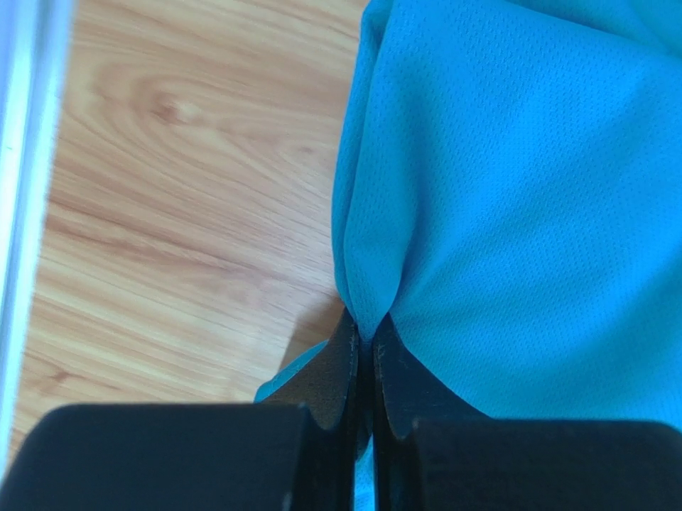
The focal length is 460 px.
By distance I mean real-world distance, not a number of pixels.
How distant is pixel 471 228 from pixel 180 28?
0.114 meters

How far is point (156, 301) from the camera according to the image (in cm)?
18.4

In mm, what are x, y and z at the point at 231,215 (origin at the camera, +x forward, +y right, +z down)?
(169, -39, -14)

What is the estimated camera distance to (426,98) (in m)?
0.134

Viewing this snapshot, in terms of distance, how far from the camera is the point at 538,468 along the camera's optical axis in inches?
1.15

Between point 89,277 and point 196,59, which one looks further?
point 89,277

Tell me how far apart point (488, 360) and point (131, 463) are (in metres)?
0.139

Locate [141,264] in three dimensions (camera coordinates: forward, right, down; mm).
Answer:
(180, -76, 3)

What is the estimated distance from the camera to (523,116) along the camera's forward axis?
132 millimetres

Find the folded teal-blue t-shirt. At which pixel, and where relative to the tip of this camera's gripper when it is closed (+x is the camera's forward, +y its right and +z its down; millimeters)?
(571, 213), offset (-9, 63, -33)

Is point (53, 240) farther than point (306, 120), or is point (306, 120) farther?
point (53, 240)

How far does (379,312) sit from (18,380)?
6.72 inches

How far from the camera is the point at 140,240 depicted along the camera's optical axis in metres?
0.178

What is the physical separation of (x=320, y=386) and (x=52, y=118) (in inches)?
5.86

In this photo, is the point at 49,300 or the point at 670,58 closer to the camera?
the point at 670,58

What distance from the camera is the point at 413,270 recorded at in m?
0.144

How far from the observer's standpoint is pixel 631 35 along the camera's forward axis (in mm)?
133

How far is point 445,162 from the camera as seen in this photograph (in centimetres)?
13.6
